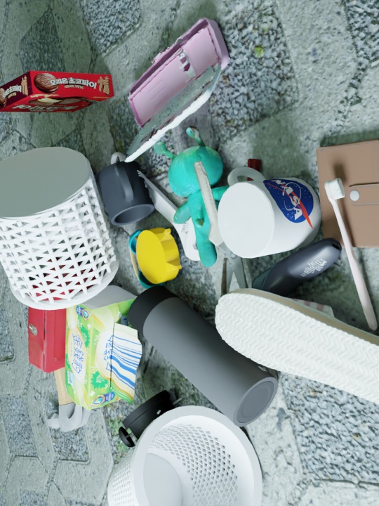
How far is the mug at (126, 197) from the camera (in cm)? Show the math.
Opposite edges: (113, 163), (135, 222)
True size across the line of sight ≈ 9.7 cm
Size in pixels = √((135 − 113)² + (222 − 163)²) = 63 px
Focal length ≈ 640 px
Depth = focal length × true size / size in pixels = 640 × 9.7 / 63 = 98.5 cm
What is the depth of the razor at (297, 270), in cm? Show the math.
Opposite edges: (264, 291), (338, 242)
True size across the line of sight ≈ 10.9 cm
Size in pixels = √((338 − 264)² + (291 − 242)²) = 89 px
Depth = focal length × true size / size in pixels = 640 × 10.9 / 89 = 78.4 cm
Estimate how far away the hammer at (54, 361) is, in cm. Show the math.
Opposite edges: (40, 309), (70, 431)
True size across the line of sight ≈ 25.6 cm
Size in pixels = √((70 − 40)² + (431 − 309)²) = 126 px
Depth = focal length × true size / size in pixels = 640 × 25.6 / 126 = 130.0 cm
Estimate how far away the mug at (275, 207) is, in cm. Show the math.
Opposite edges: (218, 213), (321, 213)
True size across the line of sight ≈ 12.8 cm
Size in pixels = 321 − 218 = 103 px
Depth = focal length × true size / size in pixels = 640 × 12.8 / 103 = 79.5 cm
